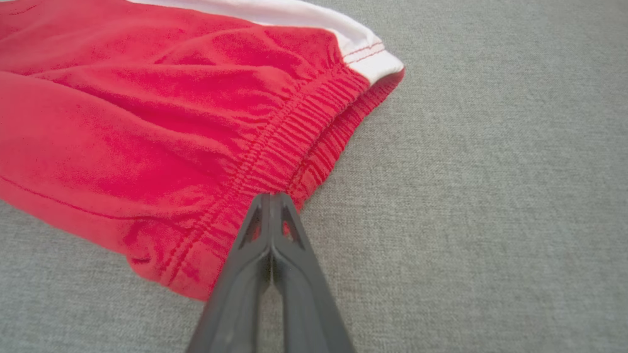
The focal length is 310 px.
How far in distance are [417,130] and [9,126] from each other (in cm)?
18.4

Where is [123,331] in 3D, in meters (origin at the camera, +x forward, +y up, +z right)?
(0.099, -0.053, -0.065)

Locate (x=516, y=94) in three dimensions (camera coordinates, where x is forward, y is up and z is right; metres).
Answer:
(0.170, 0.043, 0.105)

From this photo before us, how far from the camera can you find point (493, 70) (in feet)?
0.593

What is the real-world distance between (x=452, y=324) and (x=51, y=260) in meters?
0.148

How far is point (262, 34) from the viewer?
0.151 meters

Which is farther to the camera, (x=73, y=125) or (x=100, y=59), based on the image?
(x=100, y=59)

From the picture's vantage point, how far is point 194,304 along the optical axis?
0.105 m

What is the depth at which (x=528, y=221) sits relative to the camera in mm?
129

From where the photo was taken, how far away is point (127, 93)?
0.433ft

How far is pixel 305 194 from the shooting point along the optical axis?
4.93 inches

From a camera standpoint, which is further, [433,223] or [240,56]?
[240,56]

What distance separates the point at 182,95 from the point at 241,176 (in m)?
0.053

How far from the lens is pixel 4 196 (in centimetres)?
11.6

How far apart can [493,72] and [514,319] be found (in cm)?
13.1

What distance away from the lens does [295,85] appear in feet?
0.438

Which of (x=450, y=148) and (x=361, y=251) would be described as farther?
(x=450, y=148)

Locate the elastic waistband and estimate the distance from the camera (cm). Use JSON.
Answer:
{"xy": [282, 145], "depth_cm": 11.8}
